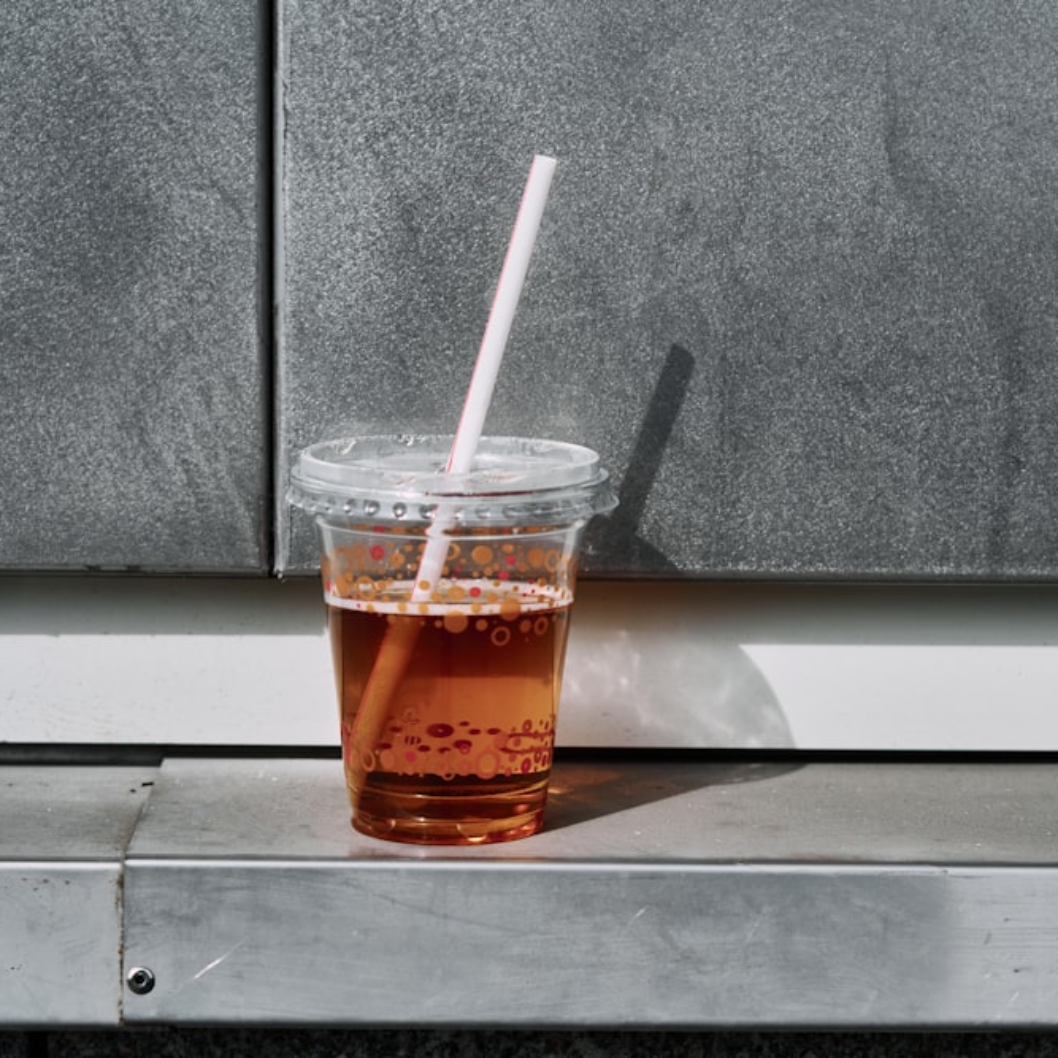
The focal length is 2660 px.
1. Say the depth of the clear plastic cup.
about 30.7 inches
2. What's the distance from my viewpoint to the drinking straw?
about 31.4 inches
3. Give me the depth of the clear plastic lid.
about 30.8 inches
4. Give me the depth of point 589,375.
about 34.0 inches
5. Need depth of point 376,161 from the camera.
about 33.5 inches
